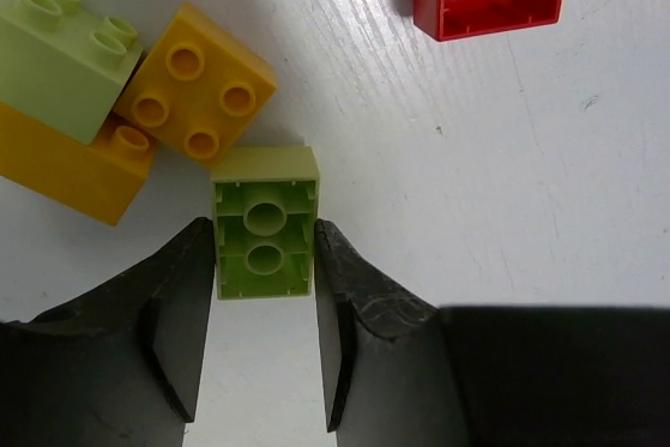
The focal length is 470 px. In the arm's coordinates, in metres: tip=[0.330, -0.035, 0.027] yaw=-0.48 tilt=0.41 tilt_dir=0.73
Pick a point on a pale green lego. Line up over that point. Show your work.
Pale green lego: at (54, 60)
Spot straight below the gripper: (264, 231)
Offset right in the image ≈ -0.047 m
Offset up in the image ≈ 0.060 m
Image right, in the arm's axes = (cos(yaw), sin(yaw)) = (cos(-0.48), sin(-0.48)) = (0.887, -0.462)
Image up, in the arm's axes = (-sin(yaw), cos(yaw)) = (0.462, 0.887)
Move = offset right × image right + offset up × image up = -0.047 × (0.887, -0.462) + 0.060 × (0.462, 0.887) = (-0.014, 0.075) m
Goal = tip + move = (0.330, -0.035) + (-0.014, 0.075) = (0.316, 0.040) m
Distance to move = √((-0.014)² + 0.075²) = 0.076 m
Lined up before moving (within 0.02 m)? 0.076 ≥ 0.02, so no
